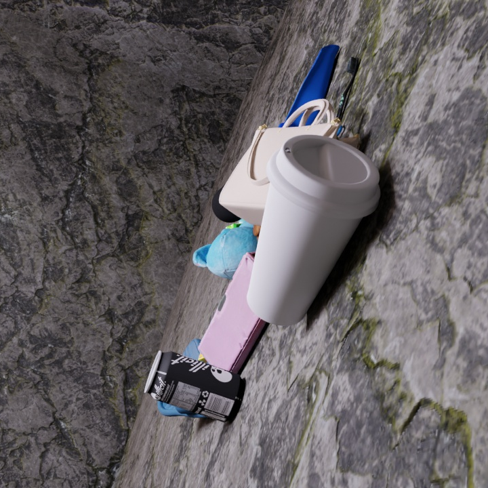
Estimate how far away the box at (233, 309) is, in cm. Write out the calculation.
Opposite edges: (253, 252), (200, 359)
Actual size across the line of sight ≈ 19.9 cm
Size in the image = √((253 - 200)² + (359 - 252)²) = 119 px
Focal length ≈ 620 px
Distance from the camera = focal length × actual size / size in the image = 620 × 19.9 / 119 = 103.7 cm
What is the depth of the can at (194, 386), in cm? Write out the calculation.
Opposite edges: (149, 371), (241, 401)
Actual size across the line of sight ≈ 15.6 cm
Size in the image = √((241 - 149)² + (401 - 371)²) = 97 px
Distance from the camera = focal length × actual size / size in the image = 620 × 15.6 / 97 = 99.7 cm
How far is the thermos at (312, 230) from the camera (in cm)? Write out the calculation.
Opposite edges: (358, 149), (251, 310)
Actual size across the line of sight ≈ 23.3 cm
Size in the image = √((358 - 251)² + (310 - 149)²) = 193 px
Distance from the camera = focal length × actual size / size in the image = 620 × 23.3 / 193 = 74.8 cm
